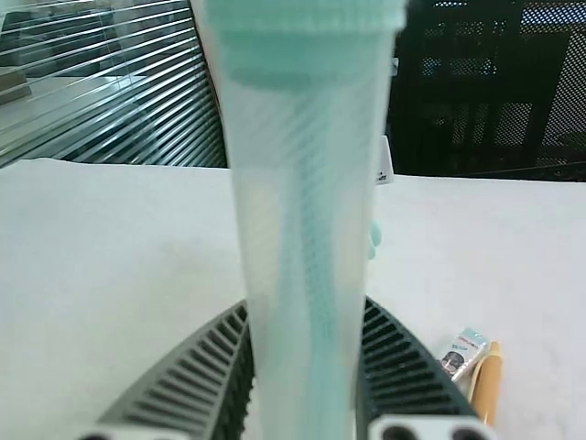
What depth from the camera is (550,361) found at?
0.239 meters

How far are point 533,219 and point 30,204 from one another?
1.679 feet

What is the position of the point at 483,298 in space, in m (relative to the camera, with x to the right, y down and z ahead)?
(0.130, 0.047, 0.282)

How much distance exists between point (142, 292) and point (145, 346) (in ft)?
0.185

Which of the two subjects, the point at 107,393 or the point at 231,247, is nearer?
the point at 107,393

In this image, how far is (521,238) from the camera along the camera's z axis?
32.3cm

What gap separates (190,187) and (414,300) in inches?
10.71

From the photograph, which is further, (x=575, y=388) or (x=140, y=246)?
(x=140, y=246)

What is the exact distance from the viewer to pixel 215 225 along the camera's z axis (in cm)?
38.5

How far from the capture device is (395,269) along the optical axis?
1.039ft

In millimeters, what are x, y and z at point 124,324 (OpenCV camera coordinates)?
(-122, 68, 300)

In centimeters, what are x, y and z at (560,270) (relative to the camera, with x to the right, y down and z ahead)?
(18.8, 2.9, 29.1)

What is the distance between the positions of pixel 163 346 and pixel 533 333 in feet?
0.774

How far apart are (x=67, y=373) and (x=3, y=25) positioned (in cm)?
72.1

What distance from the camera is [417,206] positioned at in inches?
14.77

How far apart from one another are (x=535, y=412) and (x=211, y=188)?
34.3 centimetres

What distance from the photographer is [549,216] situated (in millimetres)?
339

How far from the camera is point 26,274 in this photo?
1.198ft

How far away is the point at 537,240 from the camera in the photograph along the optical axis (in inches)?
12.54

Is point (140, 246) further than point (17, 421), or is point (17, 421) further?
point (140, 246)

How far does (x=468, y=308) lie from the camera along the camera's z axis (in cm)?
27.7
